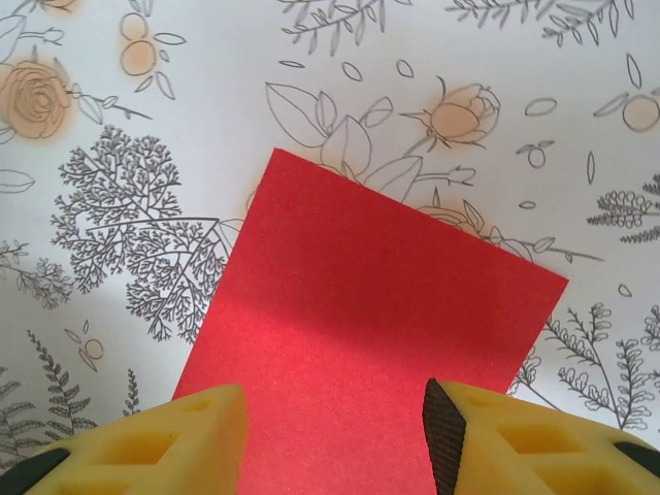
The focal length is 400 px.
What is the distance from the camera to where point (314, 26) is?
121 millimetres

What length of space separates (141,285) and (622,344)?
0.498ft

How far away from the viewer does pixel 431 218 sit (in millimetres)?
119

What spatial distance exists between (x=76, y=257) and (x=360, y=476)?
124 mm

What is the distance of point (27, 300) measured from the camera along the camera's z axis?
0.15 m

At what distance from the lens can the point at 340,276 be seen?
4.91 inches

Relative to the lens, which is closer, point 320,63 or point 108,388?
point 320,63

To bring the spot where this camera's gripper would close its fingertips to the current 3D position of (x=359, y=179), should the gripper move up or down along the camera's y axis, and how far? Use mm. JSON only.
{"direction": "up", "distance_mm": 56}

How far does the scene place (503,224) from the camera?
4.59 inches

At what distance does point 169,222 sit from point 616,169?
0.14m

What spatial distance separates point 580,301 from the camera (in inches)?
4.52

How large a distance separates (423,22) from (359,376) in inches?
4.26

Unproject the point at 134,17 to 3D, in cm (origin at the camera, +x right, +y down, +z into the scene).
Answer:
(-6.5, -7.6, 13.1)

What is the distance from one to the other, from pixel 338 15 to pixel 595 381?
132mm

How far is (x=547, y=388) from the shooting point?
11.9 centimetres

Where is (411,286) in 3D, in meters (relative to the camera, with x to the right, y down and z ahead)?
(0.024, 0.012, 0.121)

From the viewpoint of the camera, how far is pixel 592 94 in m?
0.11

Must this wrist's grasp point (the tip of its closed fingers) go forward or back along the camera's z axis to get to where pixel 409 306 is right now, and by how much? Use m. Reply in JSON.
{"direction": "forward", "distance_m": 0.029}

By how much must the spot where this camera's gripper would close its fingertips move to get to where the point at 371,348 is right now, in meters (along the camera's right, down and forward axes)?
(0.011, -0.004, 0.032)

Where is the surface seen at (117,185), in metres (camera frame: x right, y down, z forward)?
(-0.074, -0.021, 0.137)

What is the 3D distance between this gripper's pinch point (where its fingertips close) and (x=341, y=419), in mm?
42

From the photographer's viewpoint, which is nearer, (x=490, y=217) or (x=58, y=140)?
(x=490, y=217)

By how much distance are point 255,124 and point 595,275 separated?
11.1 cm

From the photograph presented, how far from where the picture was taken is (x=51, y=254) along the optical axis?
144 mm
